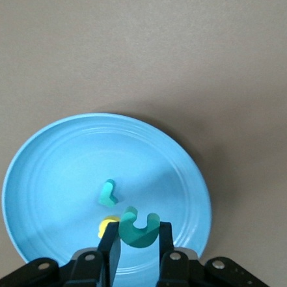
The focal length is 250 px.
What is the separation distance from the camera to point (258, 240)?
0.845 ft

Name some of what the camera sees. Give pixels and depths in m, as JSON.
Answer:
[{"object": "blue plate", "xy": [61, 158], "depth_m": 0.248}]

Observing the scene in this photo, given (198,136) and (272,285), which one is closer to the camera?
(198,136)

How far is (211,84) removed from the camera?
0.735 ft

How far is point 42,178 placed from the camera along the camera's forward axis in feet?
0.83

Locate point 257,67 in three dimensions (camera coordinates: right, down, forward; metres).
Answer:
(0.100, -0.067, 0.217)

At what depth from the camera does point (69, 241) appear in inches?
10.61

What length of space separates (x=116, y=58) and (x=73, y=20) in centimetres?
5.0

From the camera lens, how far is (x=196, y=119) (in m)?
0.23

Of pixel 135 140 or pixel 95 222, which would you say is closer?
pixel 135 140

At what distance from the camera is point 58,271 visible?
0.373 feet

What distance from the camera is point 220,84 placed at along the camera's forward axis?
0.22m

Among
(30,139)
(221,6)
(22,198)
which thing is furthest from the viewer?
(22,198)

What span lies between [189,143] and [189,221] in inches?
3.00

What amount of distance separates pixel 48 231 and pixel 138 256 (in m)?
0.10

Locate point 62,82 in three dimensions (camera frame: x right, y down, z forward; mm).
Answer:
(-75, -57, 236)

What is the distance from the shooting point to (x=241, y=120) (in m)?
0.23

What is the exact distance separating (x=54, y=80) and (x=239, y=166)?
193mm
